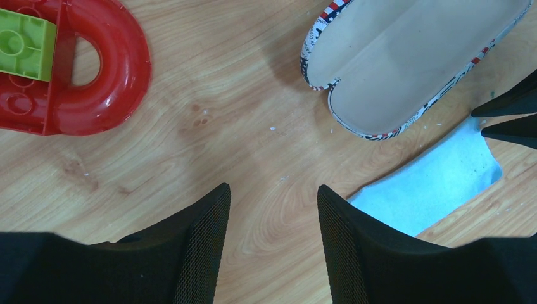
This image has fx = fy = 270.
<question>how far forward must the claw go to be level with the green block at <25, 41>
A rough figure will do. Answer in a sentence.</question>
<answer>Projected onto the approach axis, the distance from the fingertips to the green block at <25, 41> comes to 6 cm.</answer>
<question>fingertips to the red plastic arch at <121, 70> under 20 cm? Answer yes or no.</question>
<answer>Yes.</answer>
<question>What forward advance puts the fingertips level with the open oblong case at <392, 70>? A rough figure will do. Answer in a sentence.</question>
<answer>The remaining forward travel before the fingers are even with the open oblong case at <392, 70> is 11 cm.</answer>
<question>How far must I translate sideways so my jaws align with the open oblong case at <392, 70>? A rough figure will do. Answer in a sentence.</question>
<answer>I need to move sideways to line up with the open oblong case at <392, 70>, and the move is 9 cm right.</answer>
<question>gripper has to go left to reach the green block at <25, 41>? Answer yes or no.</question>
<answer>Yes.</answer>
